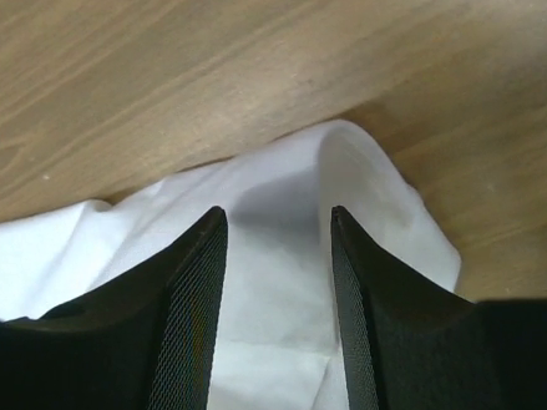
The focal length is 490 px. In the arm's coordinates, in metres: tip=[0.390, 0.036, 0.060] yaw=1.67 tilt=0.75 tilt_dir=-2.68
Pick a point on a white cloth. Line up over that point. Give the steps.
White cloth: pixel (277, 389)
Where the gripper would land: (306, 193)
Error right in the image ≈ -0.019 m
Error up in the image ≈ -0.095 m
Image right, in the arm's axes = (cos(yaw), sin(yaw)) = (cos(1.67), sin(1.67)) = (-0.099, 0.995)
Image up, in the arm's axes = (-sin(yaw), cos(yaw)) = (-0.995, -0.099)
Move = error right * image right + error up * image up = -0.019 * (-0.099, 0.995) + (-0.095) * (-0.995, -0.099) = (0.096, -0.009) m
Target = tip + move = (0.390, 0.036) + (0.096, -0.009) = (0.486, 0.027) m
Distance to move = sqrt(0.096^2 + (-0.009)^2) = 0.096 m
Lined up before moving (within 0.02 m)? 0.096 >= 0.02, so no
